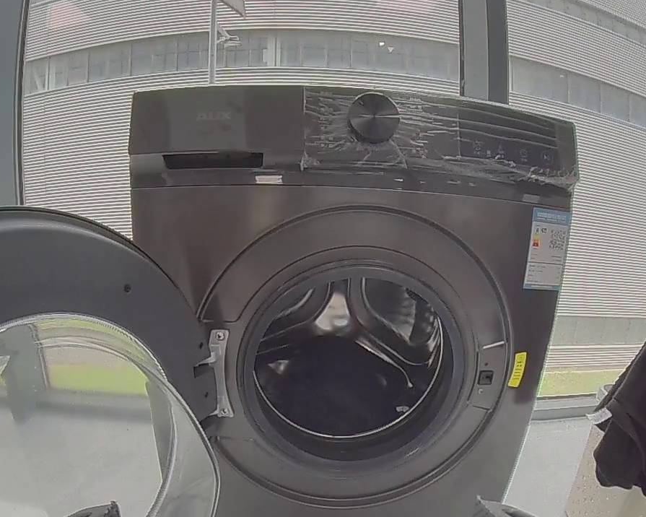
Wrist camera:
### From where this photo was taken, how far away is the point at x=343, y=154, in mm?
Somewhere near 441 mm.

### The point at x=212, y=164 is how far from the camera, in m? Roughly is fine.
The camera is 0.44 m from the point at x=212, y=164.

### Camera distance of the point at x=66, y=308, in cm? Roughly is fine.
Estimated at 27 cm.

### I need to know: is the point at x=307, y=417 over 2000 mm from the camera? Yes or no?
No.

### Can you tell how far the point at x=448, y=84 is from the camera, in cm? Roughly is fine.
109 cm.

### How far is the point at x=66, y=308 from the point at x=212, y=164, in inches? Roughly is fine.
About 10 in, straight-line.

